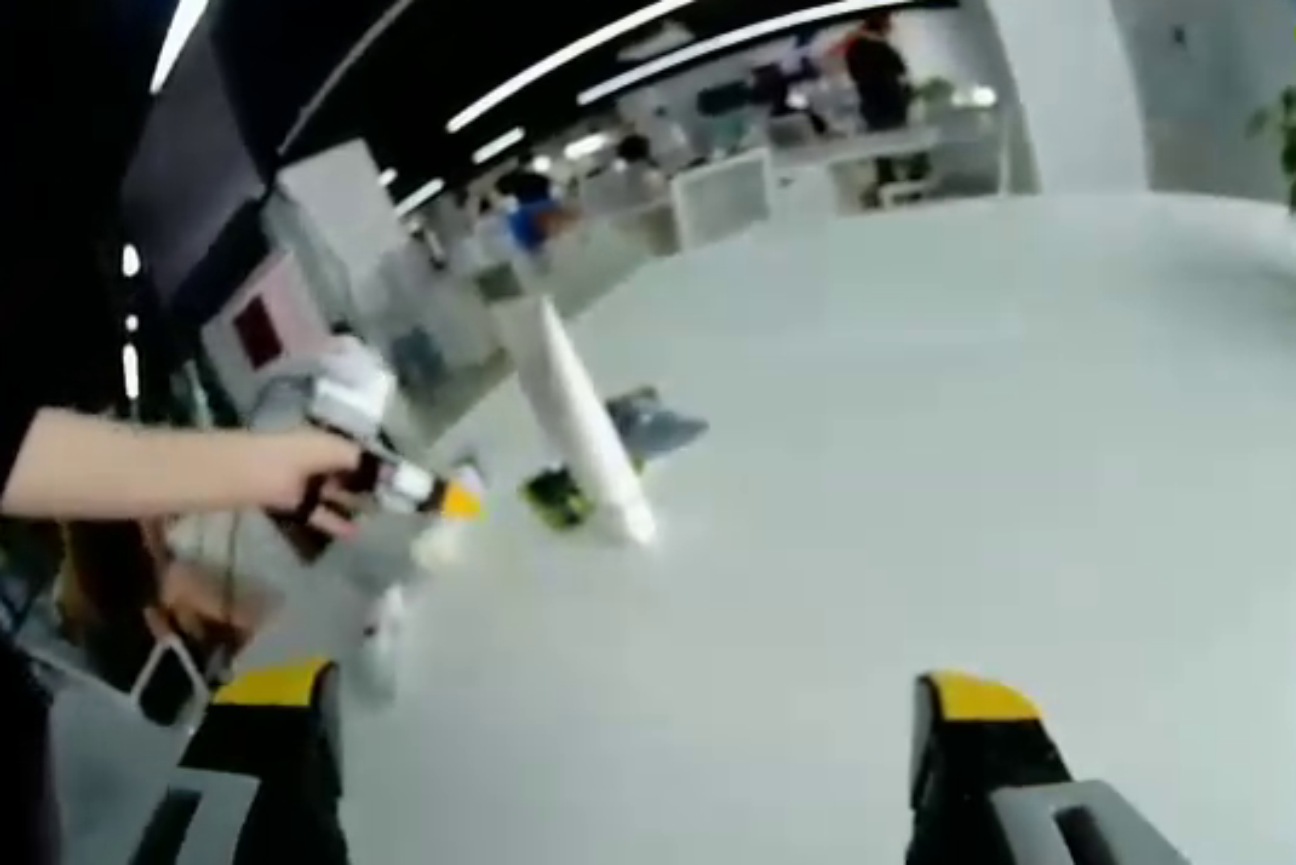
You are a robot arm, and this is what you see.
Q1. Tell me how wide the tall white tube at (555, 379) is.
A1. 4.2 cm.

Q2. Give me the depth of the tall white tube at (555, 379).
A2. 30.0 cm.

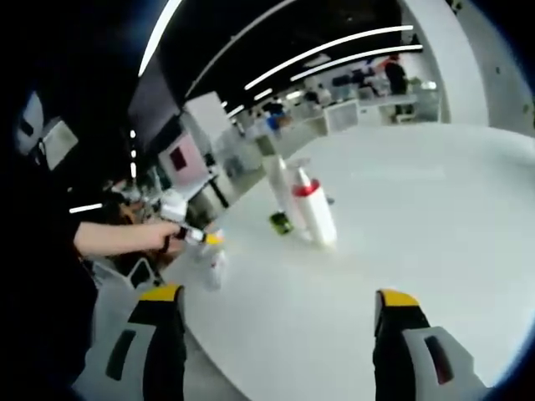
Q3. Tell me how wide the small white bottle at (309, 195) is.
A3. 4.7 cm.

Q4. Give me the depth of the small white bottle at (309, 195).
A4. 26.8 cm.

